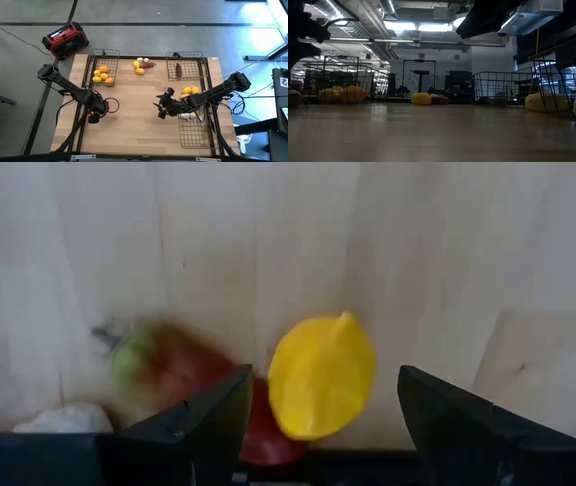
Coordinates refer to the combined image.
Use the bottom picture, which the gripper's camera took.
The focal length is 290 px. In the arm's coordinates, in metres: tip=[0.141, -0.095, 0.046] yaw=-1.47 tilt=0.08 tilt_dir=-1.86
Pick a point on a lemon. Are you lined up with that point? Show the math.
Lemon: at (321, 378)
Where the gripper would land: (310, 352)
Offset right in the image ≈ 0.005 m
Offset up in the image ≈ -0.010 m
Image right, in the arm's axes = (cos(yaw), sin(yaw)) = (cos(-1.47), sin(-1.47)) = (0.101, -0.995)
Image up, in the arm's axes = (-sin(yaw), cos(yaw)) = (0.995, 0.101)
Move = offset right · image right + offset up · image up = 0.005 · (0.101, -0.995) + (-0.010) · (0.995, 0.101) = (-0.009, -0.006) m
Target = tip + move = (0.141, -0.095) + (-0.009, -0.006) = (0.132, -0.101) m
Length of the move = √((-0.009)² + (-0.006)²) = 0.011 m
Lined up (within 0.02 m)? 0.011 < 0.02, so yes
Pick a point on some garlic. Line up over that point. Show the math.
Garlic: at (62, 419)
Where the gripper would land: (310, 352)
Offset right in the image ≈ -0.130 m
Offset up in the image ≈ -0.044 m
Image right, in the arm's axes = (cos(yaw), sin(yaw)) = (cos(-1.47), sin(-1.47)) = (0.101, -0.995)
Image up, in the arm's axes = (-sin(yaw), cos(yaw)) = (0.995, 0.101)
Move = offset right · image right + offset up · image up = -0.130 · (0.101, -0.995) + (-0.044) · (0.995, 0.101) = (-0.057, 0.125) m
Target = tip + move = (0.141, -0.095) + (-0.057, 0.125) = (0.084, 0.030) m
Length of the move = √((-0.057)² + 0.125²) = 0.137 m
Lined up already (within 0.02 m)? 0.137 ≥ 0.02, so no
